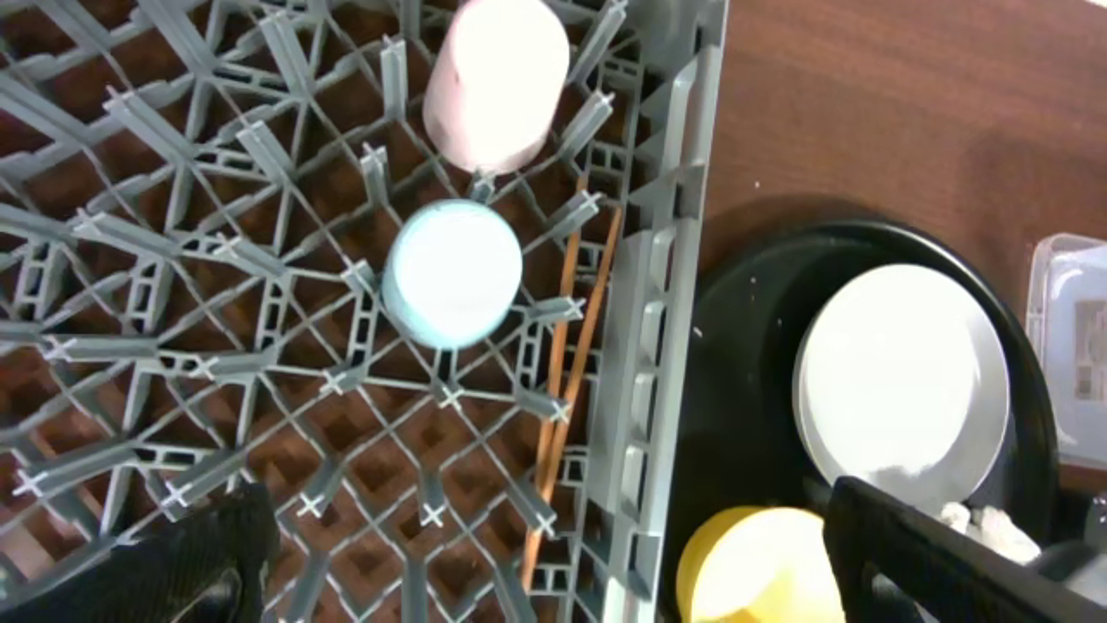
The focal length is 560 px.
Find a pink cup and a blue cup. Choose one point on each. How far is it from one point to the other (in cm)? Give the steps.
Pink cup: pixel (499, 71), depth ≈ 25.8 cm
Blue cup: pixel (454, 274), depth ≈ 24.7 cm
Offset across the image ≈ 9.6 cm
Depth offset = 25.8 − 24.7 = 1.1 cm
Straight-line distance = √(offset across the image² + depth offset²) = √(9.6² + 1.1²) = 9.7 cm
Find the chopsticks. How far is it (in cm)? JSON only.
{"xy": [580, 369], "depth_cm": 34.9}
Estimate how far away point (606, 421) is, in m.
0.34
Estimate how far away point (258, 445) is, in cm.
31.8
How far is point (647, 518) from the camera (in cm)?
27.4
